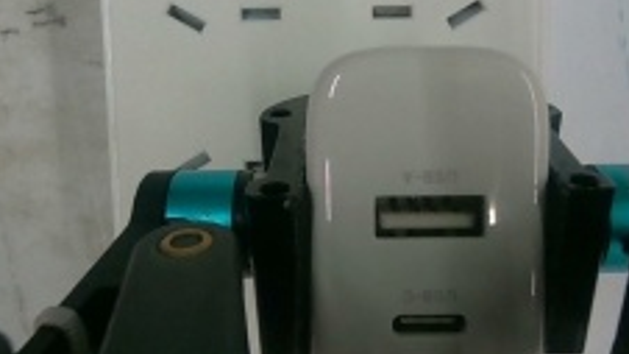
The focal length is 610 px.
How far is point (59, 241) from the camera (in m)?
0.146
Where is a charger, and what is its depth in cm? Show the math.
Location: (430, 249)
Edges: (313, 248), (541, 248)
Size in pixels = 541 - 313 = 228 px
True size ≈ 3.4 cm
Depth = focal length × true size / size in pixels = 610 × 3.4 / 228 = 9.1 cm
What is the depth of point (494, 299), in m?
0.090
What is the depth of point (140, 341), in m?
0.061
